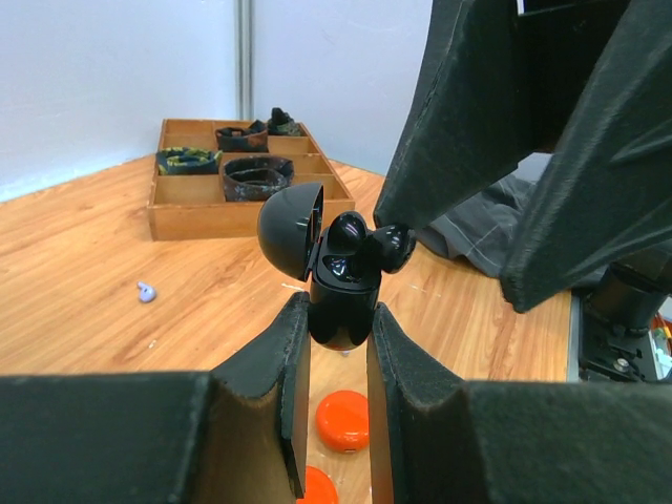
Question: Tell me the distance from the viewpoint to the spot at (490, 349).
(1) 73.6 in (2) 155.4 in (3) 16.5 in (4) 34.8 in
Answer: 3

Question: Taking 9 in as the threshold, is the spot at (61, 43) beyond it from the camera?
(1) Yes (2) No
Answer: 1

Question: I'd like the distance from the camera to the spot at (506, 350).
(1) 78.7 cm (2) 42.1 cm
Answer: 2

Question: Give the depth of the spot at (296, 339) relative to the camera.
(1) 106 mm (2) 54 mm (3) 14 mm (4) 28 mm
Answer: 1

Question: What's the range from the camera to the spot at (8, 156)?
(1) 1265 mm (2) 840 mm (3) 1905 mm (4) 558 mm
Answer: 4

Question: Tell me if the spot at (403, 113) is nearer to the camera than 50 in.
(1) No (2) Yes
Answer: 2

